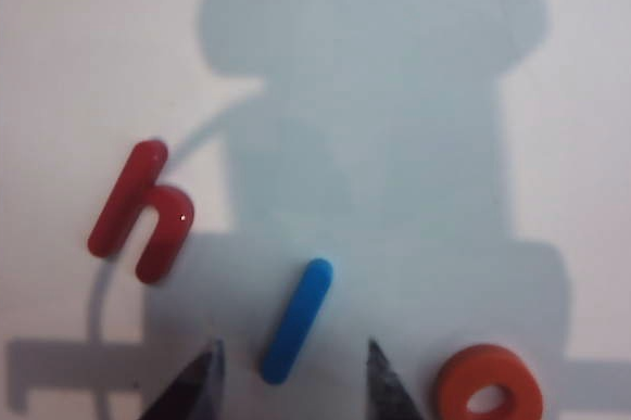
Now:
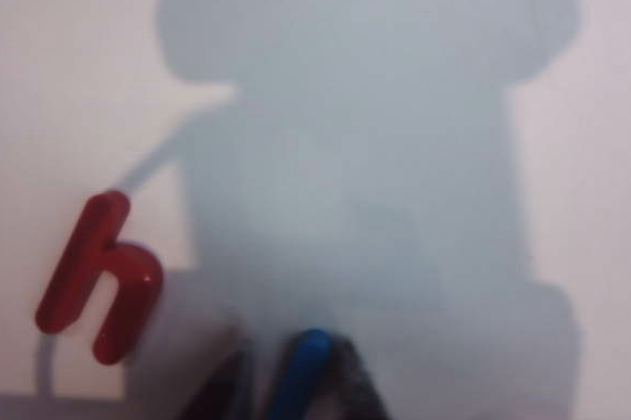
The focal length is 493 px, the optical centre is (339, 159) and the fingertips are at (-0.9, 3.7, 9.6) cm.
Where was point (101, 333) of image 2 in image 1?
[142, 256]
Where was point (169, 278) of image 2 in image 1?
[201, 217]
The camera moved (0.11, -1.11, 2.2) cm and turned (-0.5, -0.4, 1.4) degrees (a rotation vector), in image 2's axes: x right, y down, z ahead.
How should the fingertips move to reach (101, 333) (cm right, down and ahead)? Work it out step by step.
In image 1: (142, 256)
Lens distortion: small
With the camera's turn undone = (142, 256) rotated by (0.5, 0.4, -1.4) degrees = (149, 256)
Parallax in y = 256 - 333 = -77 px
Pixels from centre = 256 - 159 = 97 px
Depth = (focal length * move down - pixels from centre * move ahead) / parallax = (493 * (-1.11) - 97 * 2.2) / (-77) = (-547.23 - 213.4) / (-77) = -760.63 / (-77) = 9.9 cm
Right of the camera = (x - centre x) * depth / focal length = (101 - 339) * 9.9 / 493 = -4.8 cm
Down from the camera = (y - centre y) * depth / focal length = (333 - 159) * 9.9 / 493 = 3.5 cm
Offset = (right, down, depth) - fingertips = (-4.8, 3.5, 9.9) - (-0.9, 3.7, 9.6) = (-3.9, -0.2, 0.3) cm
If I closed now, would that point be between the fingertips? maybe
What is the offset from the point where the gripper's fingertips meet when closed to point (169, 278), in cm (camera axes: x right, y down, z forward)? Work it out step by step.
In image 1: (201, 217)
Lens distortion: small
With the camera's turn undone = (201, 217) rotated by (0.5, 0.4, -1.4) degrees = (206, 216)
Parallax in y = 216 - 278 = -62 px
Pixels from centre = 216 - 159 = 57 px
Depth = (focal length * move down - pixels from centre * move ahead) / parallax = (493 * (-1.11) - 57 * 2.2) / (-62) = (-547.23 - 125.4) / (-62) = -672.63 / (-62) = 10.8 cm
Right of the camera = (x - centre x) * depth / focal length = (169 - 339) * 10.8 / 493 = -3.7 cm
Down from the camera = (y - centre y) * depth / focal length = (278 - 159) * 10.8 / 493 = 2.6 cm
Offset = (right, down, depth) - fingertips = (-3.7, 2.6, 10.8) - (-0.9, 3.7, 9.6) = (-2.8, -1.1, 1.2) cm
If I closed now, would that point be between the fingertips? no
